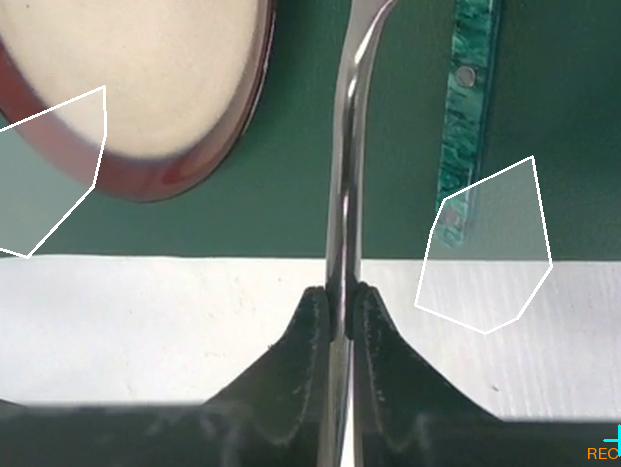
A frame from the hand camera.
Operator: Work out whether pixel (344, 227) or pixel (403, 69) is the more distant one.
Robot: Pixel (403, 69)
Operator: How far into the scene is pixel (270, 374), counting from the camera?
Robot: Approximately 3.6 inches
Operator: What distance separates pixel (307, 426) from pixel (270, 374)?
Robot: Approximately 0.9 inches
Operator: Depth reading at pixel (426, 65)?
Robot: Approximately 7.4 inches
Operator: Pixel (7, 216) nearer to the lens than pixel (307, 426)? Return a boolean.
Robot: False
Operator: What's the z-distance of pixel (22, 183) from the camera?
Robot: Approximately 13.9 inches
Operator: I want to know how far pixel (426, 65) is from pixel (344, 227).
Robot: Approximately 3.3 inches
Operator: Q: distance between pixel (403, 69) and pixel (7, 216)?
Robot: Approximately 11.2 inches
